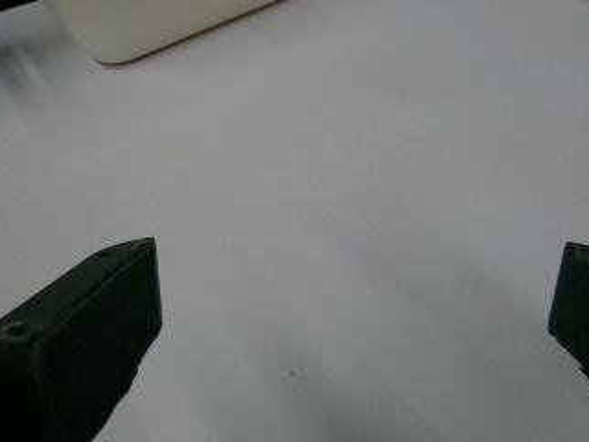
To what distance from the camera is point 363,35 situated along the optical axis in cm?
33.5

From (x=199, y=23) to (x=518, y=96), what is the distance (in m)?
0.28

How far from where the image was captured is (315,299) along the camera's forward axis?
0.563 ft

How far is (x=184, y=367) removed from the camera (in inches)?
6.35

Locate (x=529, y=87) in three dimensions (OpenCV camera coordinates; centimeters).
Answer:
(15.0, -8.5, 24.7)

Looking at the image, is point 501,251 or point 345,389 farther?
point 501,251

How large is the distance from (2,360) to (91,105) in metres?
0.31

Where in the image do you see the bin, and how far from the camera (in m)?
(153,23), 0.347 m

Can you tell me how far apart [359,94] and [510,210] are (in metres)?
0.13

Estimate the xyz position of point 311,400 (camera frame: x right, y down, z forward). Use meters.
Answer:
(0.006, 0.065, 0.144)

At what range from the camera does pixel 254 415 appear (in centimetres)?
14.4

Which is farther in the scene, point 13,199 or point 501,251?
point 13,199

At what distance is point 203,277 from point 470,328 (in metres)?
0.12

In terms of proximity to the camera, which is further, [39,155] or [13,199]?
[39,155]

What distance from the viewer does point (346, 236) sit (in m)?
0.19

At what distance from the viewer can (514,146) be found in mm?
213

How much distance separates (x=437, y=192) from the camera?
0.20 m

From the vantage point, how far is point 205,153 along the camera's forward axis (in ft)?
0.83
